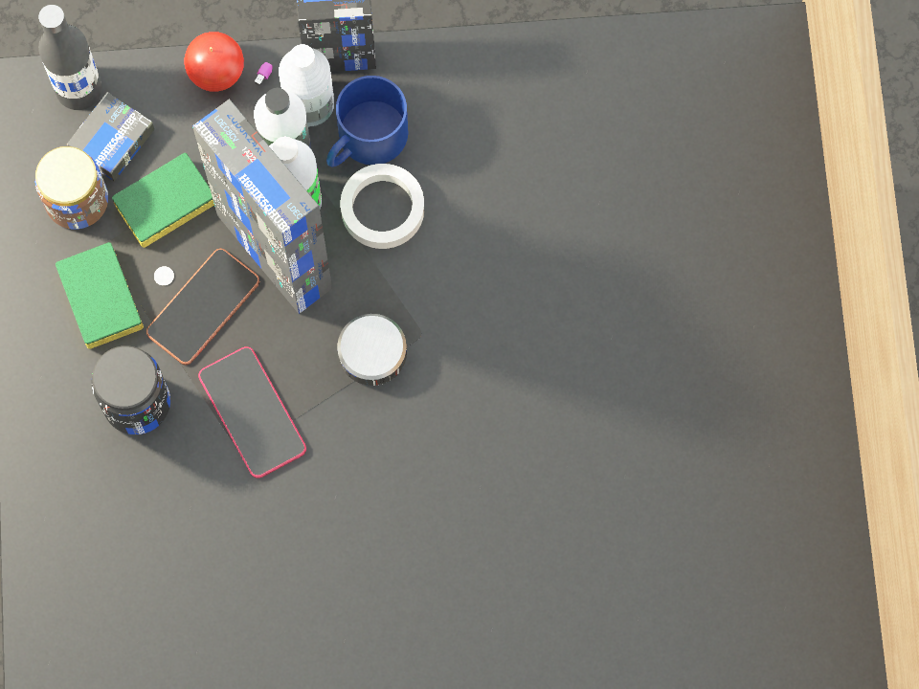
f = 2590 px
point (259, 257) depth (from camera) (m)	3.20
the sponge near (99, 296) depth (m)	3.21
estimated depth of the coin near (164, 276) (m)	3.25
